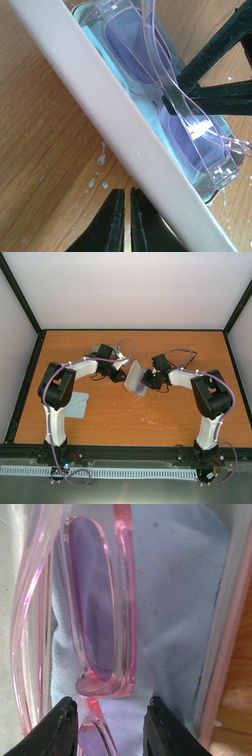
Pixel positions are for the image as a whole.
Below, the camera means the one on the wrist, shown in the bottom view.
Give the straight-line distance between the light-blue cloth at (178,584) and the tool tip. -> about 5.1 centimetres
